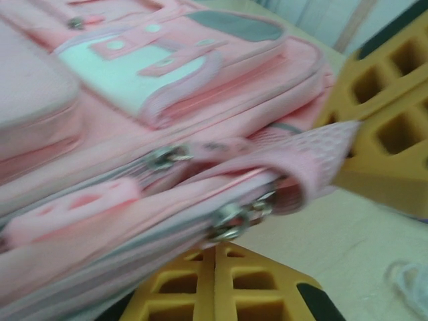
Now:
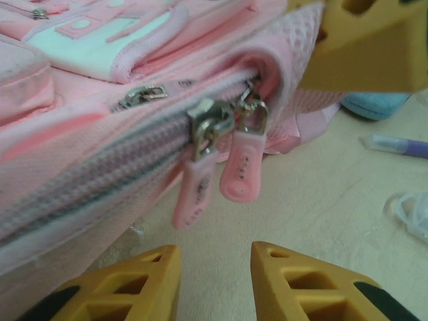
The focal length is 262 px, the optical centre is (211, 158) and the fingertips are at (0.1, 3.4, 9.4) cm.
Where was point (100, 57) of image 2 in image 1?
[131, 93]
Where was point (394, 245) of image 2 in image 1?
[391, 317]
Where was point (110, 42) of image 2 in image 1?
[141, 77]
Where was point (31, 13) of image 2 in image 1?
[68, 21]
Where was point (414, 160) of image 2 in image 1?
[420, 225]
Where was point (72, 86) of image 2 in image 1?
[97, 115]
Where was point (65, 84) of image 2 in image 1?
[91, 111]
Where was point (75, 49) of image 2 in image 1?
[106, 74]
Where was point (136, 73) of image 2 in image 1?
[163, 116]
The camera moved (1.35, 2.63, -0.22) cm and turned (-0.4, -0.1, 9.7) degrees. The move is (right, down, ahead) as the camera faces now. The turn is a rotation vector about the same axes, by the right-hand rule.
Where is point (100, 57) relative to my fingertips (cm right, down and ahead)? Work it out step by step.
Same point in image 1: (131, 93)
Lens distortion: small
Without the rotation = (131, 93) rotated by (0.4, 0.1, -9.7) degrees = (121, 105)
Shift in y = 105 − 57 = 48 px
Pixels from centre = 105 − 158 = -53 px
Depth = (focal length × move down − pixels from centre × move ahead) / shift = (262 × 2.63 − (-53) × (-0.22)) / 48 = (689.06 − 11.66) / 48 = 677.4 / 48 = 14.1 cm
Right of the camera = (x − centre x) × depth / focal length = (100 − 211) × 14.1 / 262 = -6.0 cm
Down from the camera = (y − centre y) × depth / focal length = (57 − 158) × 14.1 / 262 = -5.4 cm
From the fingertips = (right, down, depth) − fingertips = (-6.0, -5.4, 14.1) − (0.1, 3.4, 9.4) = (-6.1, -8.8, 4.7) cm
Would the fingertips close on that exact spot? no
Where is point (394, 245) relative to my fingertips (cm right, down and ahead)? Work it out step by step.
Same point in image 1: (391, 317)
Lens distortion: small
Without the rotation = (391, 317) rotated by (0.4, 0.1, -9.7) degrees = (415, 282)
Shift in y = 282 − 245 = 37 px
Pixels from centre = 282 − 158 = 124 px
Depth = (focal length × move down − pixels from centre × move ahead) / shift = (262 × 2.63 − 124 × (-0.22)) / 37 = (689.06 − (-27.28)) / 37 = 716.34 / 37 = 19.4 cm
Right of the camera ≈ 13.8 cm
Down from the camera ≈ 6.5 cm
From the fingertips = (right, down, depth) − fingertips = (13.8, 6.5, 19.4) − (0.1, 3.4, 9.4) = (13.7, 3.1, 10.0) cm
Would the fingertips close on that exact spot? no
